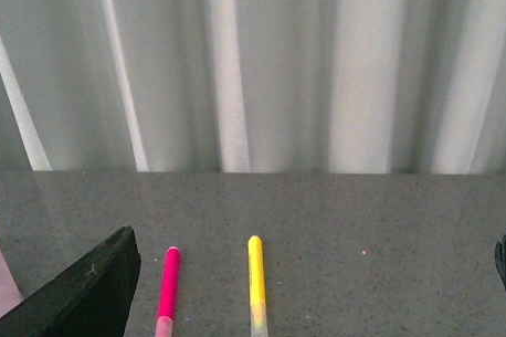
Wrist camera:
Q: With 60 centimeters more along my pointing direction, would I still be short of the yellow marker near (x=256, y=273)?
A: no
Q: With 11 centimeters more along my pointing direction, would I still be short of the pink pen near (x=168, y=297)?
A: yes
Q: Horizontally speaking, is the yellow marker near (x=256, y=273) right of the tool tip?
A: no
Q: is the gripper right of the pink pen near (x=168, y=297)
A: yes
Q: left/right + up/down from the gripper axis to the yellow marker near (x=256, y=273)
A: left: 2.9 centimeters, down: 28.1 centimeters
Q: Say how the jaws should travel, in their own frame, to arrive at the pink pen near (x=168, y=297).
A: left: 11.5 centimeters, down: 28.1 centimeters, forward: 22.4 centimeters
